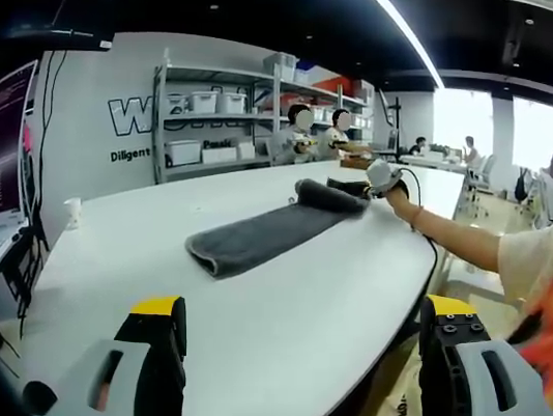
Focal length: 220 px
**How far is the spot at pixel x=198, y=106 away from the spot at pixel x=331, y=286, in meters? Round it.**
2.28 meters or so.

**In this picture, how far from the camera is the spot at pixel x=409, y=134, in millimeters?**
Depth: 5148 millimeters.

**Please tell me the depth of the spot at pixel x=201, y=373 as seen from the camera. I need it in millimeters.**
Looks like 155 millimeters.

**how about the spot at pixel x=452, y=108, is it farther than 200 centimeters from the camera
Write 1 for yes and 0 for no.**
1

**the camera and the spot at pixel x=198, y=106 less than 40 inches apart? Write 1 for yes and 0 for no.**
0

